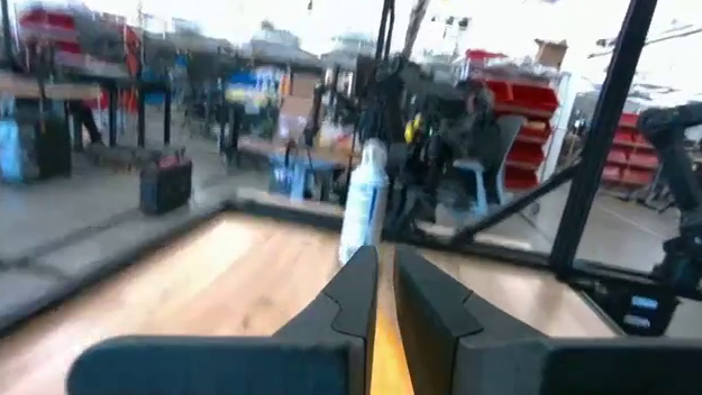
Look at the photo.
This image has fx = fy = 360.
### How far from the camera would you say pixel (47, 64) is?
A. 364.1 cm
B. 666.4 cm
A. 364.1 cm

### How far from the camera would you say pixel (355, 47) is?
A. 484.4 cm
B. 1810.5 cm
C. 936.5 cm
A. 484.4 cm

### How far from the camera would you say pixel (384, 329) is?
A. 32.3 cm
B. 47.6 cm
B. 47.6 cm

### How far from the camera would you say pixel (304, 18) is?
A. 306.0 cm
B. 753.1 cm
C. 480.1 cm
C. 480.1 cm

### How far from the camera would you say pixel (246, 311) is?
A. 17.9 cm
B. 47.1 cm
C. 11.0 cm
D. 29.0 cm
B. 47.1 cm

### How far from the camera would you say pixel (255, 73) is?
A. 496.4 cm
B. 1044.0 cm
A. 496.4 cm

